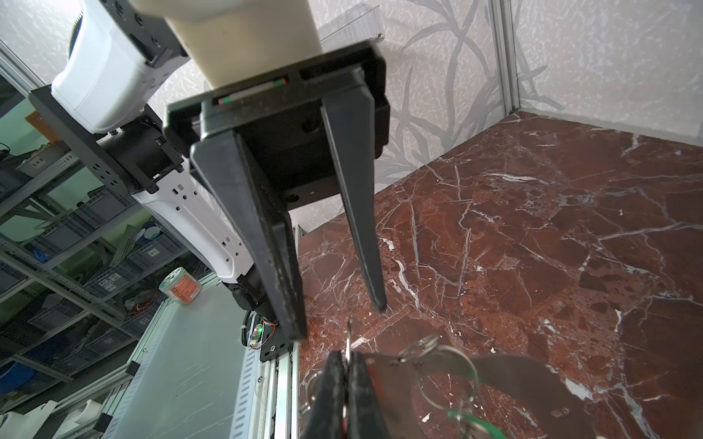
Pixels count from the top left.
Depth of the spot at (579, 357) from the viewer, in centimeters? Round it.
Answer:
27 centimeters
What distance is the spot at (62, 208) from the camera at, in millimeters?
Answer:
2235 millimeters
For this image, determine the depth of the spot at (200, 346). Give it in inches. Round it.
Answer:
24 inches
